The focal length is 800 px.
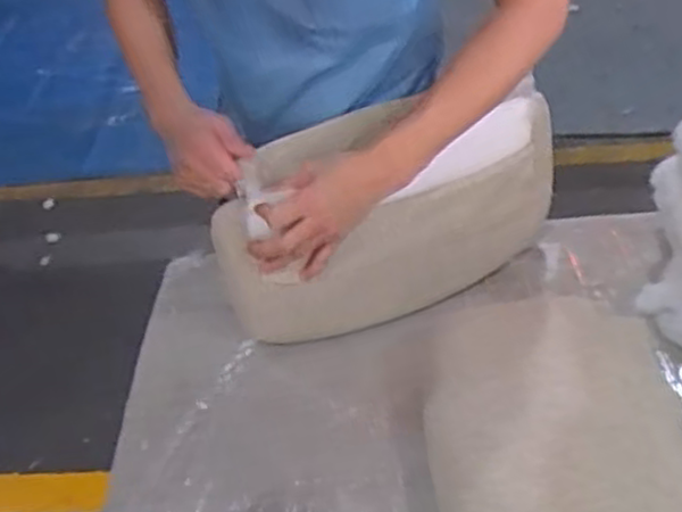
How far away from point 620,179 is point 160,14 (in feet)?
6.37

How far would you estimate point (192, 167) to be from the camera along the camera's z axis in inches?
36.29

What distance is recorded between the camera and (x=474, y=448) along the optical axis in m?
0.77

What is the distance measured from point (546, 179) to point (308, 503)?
541mm

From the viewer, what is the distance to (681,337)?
2.975 feet

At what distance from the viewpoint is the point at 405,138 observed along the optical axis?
2.772 feet

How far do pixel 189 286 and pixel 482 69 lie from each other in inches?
20.74

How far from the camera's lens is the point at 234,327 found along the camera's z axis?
1063 millimetres

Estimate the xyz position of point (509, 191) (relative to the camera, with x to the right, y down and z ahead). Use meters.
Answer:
(0.210, -0.080, 1.006)

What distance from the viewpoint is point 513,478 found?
736mm

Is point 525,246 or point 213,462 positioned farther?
point 525,246

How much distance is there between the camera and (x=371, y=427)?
87.7cm

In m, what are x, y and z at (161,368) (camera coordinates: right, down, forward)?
(-0.221, 0.138, 0.974)

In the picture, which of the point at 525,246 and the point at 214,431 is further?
the point at 525,246

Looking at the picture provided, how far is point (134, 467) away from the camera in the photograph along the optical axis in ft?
2.83

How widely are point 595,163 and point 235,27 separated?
199.8 centimetres

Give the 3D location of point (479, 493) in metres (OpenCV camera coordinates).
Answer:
(0.125, 0.216, 0.732)

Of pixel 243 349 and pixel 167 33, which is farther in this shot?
pixel 167 33

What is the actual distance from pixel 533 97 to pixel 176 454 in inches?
23.66

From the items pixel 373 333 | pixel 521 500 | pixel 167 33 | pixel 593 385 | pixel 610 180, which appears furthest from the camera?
pixel 610 180

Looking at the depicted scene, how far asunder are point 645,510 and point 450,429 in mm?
186

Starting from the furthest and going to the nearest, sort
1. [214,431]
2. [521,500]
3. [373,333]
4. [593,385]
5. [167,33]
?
[167,33], [373,333], [214,431], [593,385], [521,500]

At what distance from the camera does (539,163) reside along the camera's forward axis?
101.6cm
